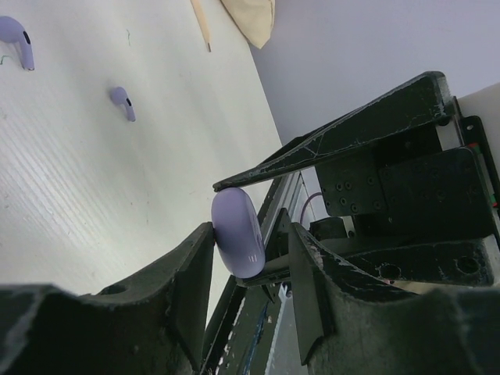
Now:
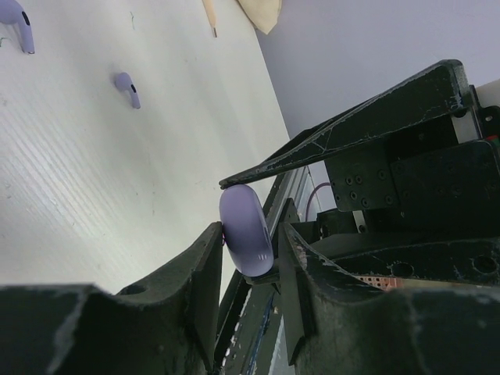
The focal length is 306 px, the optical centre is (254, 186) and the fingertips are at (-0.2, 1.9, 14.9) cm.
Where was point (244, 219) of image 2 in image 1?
[235, 221]
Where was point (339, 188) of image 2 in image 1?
[329, 194]
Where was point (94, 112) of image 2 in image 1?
[91, 125]
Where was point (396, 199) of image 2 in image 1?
[384, 204]
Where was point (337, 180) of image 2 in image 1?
[328, 186]
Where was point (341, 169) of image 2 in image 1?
[331, 175]
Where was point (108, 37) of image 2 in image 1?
[105, 53]
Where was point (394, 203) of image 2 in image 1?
[382, 208]
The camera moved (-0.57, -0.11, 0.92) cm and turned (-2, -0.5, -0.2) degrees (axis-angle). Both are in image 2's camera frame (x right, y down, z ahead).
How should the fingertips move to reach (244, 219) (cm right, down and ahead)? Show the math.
In image 1: (235, 221)
Lens distortion: small
Without the rotation = (235, 221) rotated by (2, 0.5, 0.2) degrees = (238, 210)
Parallax in y = 210 - 219 = -9 px, too small to triangulate
Depth: about 14.1 cm
Right of the camera = (x - centre x) * depth / focal length = (244 - 254) * 14.1 / 306 = -0.5 cm
Down from the camera = (y - centre y) * depth / focal length = (219 - 186) * 14.1 / 306 = 1.5 cm
From the fingertips = (right, down, depth) - fingertips = (-0.5, 1.5, 14.1) - (-0.2, 1.9, 14.9) = (-0.3, -0.4, -0.8) cm
Would the fingertips close on that exact spot? yes
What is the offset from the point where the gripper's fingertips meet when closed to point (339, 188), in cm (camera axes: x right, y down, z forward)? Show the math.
In image 1: (329, 194)
Lens distortion: small
Without the rotation = (329, 194) rotated by (2, 0.5, 0.2) degrees = (332, 184)
Parallax in x = 332 - 339 = -7 px, too small to triangulate
Depth: about 20.1 cm
Right of the camera = (x - centre x) * depth / focal length = (339 - 254) * 20.1 / 306 = 5.6 cm
Down from the camera = (y - centre y) * depth / focal length = (188 - 186) * 20.1 / 306 = 0.1 cm
From the fingertips = (right, down, depth) - fingertips = (5.6, 0.1, 20.1) - (-0.2, 1.9, 14.9) = (5.8, -1.8, 5.2) cm
Would the fingertips close on that exact spot? no
